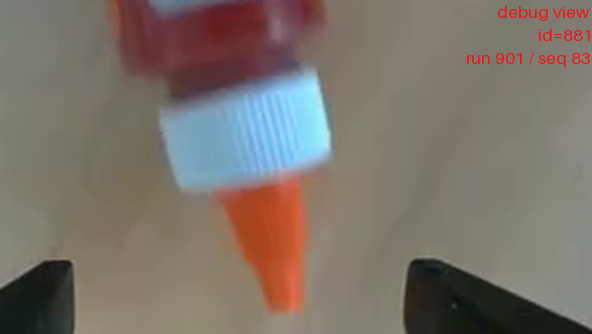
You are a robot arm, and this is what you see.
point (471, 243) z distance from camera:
6 inches.
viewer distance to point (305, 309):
6 inches.
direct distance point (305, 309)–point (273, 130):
2 inches.
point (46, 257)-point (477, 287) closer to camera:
Point (477, 287).
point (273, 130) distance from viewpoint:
5 inches.
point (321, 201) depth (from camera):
6 inches.
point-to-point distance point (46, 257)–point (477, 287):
3 inches.
